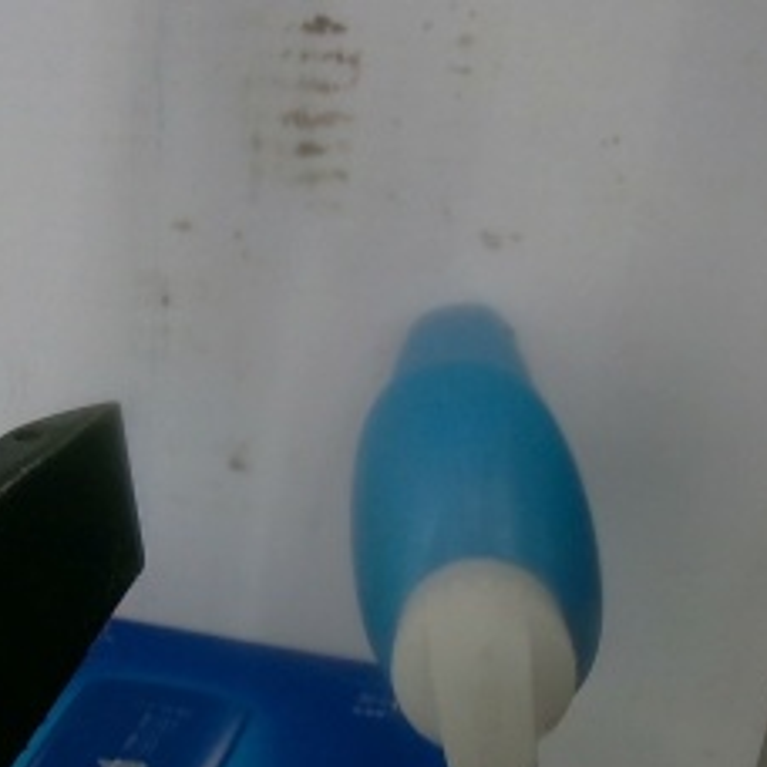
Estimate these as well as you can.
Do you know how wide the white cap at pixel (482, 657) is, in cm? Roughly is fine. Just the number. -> 3
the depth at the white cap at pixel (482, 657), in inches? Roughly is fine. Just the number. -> 5
